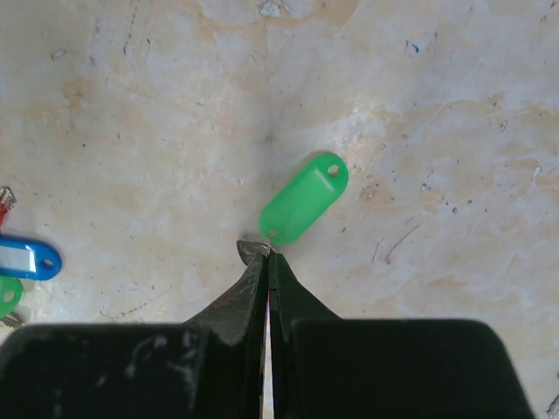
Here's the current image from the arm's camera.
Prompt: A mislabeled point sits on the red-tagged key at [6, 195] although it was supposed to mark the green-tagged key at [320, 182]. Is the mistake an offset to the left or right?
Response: left

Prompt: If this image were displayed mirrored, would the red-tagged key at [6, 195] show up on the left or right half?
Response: right

